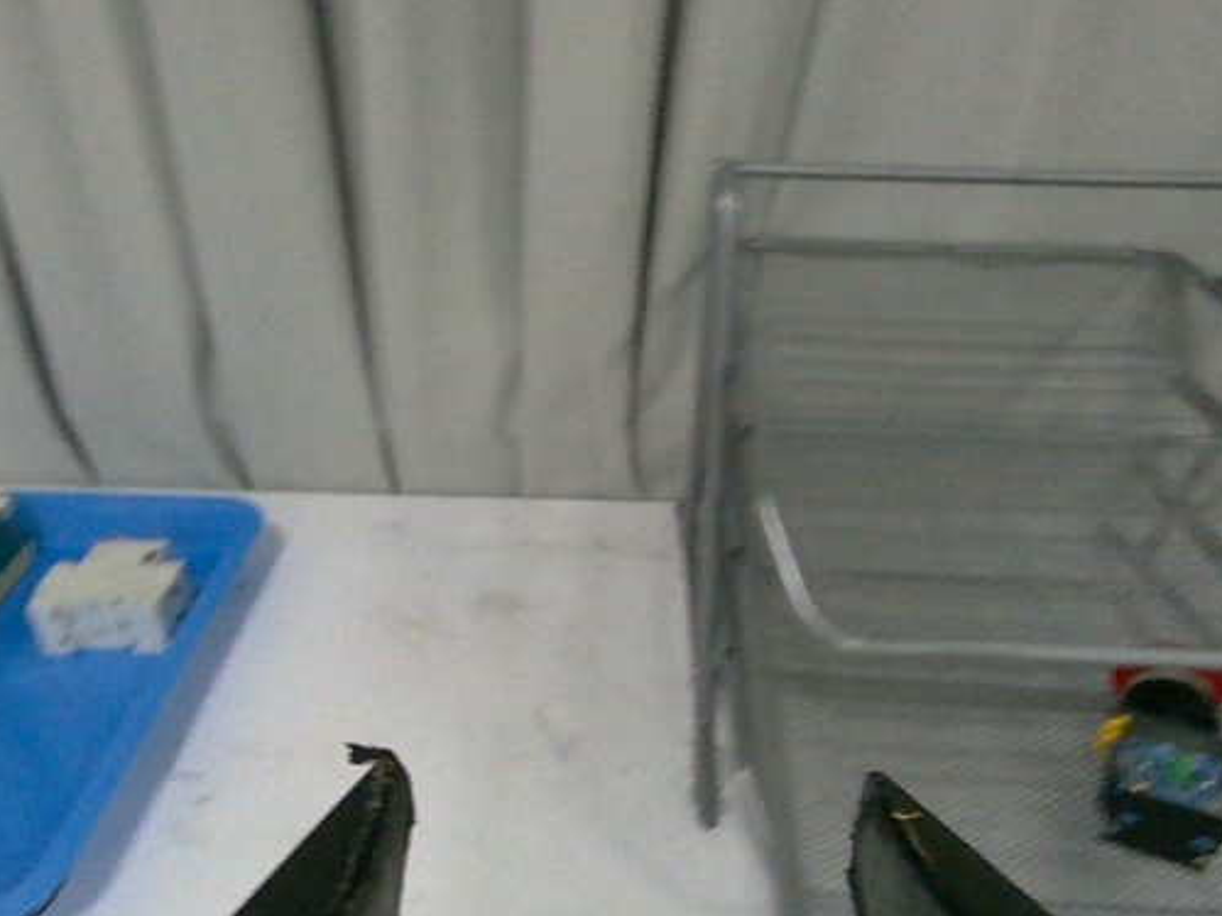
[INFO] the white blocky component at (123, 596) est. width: 8.7 centimetres
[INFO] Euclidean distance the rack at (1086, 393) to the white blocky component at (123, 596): 58.7 centimetres
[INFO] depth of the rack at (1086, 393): 60.0 centimetres
